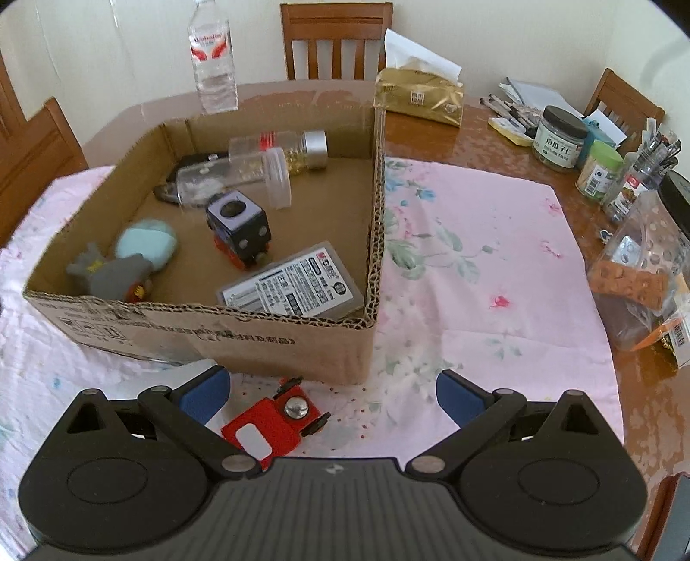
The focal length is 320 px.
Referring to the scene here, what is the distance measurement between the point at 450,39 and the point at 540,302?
44.88 inches

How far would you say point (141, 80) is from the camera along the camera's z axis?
980 millimetres

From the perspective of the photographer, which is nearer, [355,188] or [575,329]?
[575,329]

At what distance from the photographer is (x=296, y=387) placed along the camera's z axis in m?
0.151

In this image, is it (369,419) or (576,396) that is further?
(369,419)

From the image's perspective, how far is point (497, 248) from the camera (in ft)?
0.845

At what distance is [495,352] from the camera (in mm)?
203

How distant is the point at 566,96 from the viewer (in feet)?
2.890

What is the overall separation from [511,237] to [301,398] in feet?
0.791

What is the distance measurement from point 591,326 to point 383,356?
0.618 ft

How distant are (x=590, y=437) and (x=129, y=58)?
1637 millimetres

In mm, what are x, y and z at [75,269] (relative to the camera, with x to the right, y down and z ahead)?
(-195, -21, 183)

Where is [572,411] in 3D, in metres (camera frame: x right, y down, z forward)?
(0.069, 0.033, 0.070)

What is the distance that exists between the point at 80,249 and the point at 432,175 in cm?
35.1

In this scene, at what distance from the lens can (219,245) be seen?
0.744 ft

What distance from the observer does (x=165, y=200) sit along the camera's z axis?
0.921ft

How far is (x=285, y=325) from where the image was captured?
0.133 meters

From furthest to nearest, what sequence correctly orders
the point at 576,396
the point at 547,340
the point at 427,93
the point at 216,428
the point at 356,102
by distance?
the point at 356,102, the point at 427,93, the point at 547,340, the point at 216,428, the point at 576,396

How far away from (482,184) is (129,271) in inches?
13.58

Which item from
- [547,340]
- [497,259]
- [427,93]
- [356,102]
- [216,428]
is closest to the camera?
[216,428]

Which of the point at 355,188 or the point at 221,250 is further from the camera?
the point at 355,188

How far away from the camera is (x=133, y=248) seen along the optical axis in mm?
214

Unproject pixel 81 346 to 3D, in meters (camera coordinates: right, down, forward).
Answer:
(-0.214, 0.043, 0.208)
